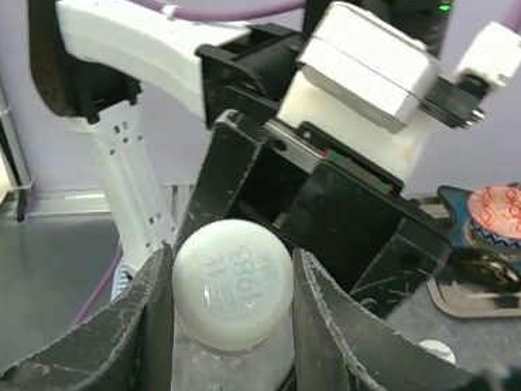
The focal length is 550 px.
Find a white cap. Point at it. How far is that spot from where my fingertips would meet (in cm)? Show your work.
Where the fingertips would meet: pixel (235, 267), depth ≈ 14.9 cm
White cap: pixel (232, 267), depth ≈ 15.3 cm
Forward = object depth - fingertip depth = 15.3 - 14.9 = 0.4 cm
Right of the fingertips ≈ -0.1 cm
Down from the fingertips ≈ 0.1 cm
Total distance = √(forward² + right² + down²) = √(0.4² + (-0.1)² + 0.1²) = 0.4 cm
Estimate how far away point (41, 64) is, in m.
0.488
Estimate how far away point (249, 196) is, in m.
0.249
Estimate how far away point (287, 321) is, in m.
0.162
